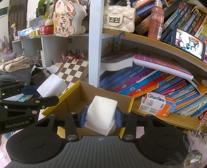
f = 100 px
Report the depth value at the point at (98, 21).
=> 0.242 m
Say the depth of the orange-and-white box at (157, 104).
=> 0.333 m
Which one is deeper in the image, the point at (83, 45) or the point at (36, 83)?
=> the point at (83, 45)
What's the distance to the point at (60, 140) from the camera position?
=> 0.050 m
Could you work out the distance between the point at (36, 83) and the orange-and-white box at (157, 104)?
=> 0.544 m
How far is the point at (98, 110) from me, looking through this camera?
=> 0.126 m
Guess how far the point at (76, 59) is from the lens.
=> 0.462 m
